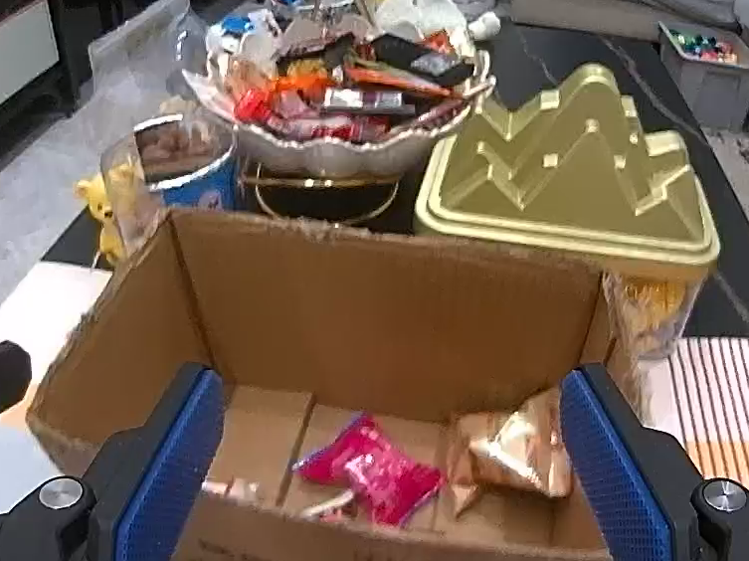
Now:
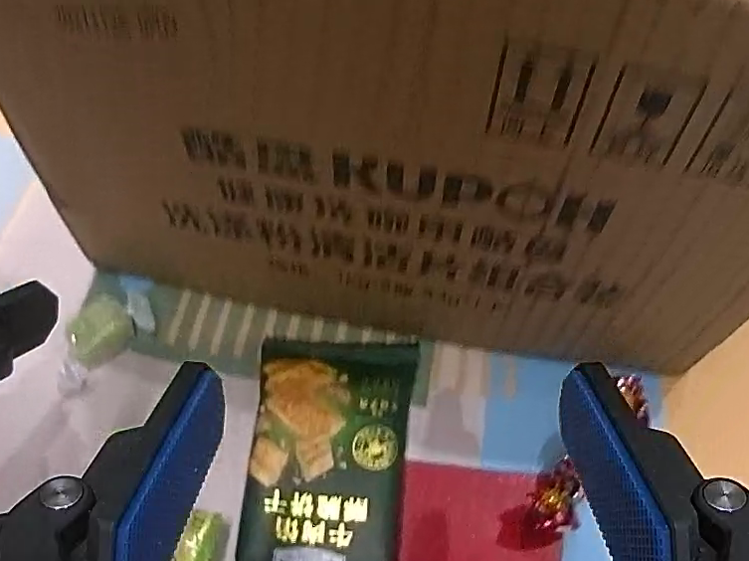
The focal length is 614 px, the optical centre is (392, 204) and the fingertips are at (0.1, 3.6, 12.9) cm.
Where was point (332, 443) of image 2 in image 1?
out of view
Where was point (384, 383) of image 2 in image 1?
out of view
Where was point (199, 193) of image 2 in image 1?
[209, 558]
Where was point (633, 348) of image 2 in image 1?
out of view
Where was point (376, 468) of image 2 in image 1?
out of view
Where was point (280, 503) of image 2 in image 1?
out of view
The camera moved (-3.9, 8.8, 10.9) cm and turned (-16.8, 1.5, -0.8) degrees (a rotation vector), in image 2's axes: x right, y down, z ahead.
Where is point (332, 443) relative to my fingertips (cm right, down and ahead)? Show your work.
In image 1: out of view, so can't triangulate
Depth by eye ≈ 17.6 cm
Right of the camera ≈ -1.8 cm
Down from the camera ≈ 7.3 cm
From the fingertips = (right, down, depth) - fingertips = (-1.8, 7.3, 17.6) - (0.1, 3.6, 12.9) = (-1.9, 3.7, 4.7) cm
If I closed now, would that point be between the fingertips? no
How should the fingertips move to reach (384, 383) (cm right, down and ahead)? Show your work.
In image 1: out of view, so can't triangulate
Depth by eye ≈ 19.3 cm
Right of the camera ≈ -0.3 cm
Down from the camera ≈ 5.8 cm
From the fingertips = (right, down, depth) - fingertips = (-0.3, 5.8, 19.3) - (0.1, 3.6, 12.9) = (-0.4, 2.2, 6.4) cm
If I closed now, would that point be between the fingertips? no
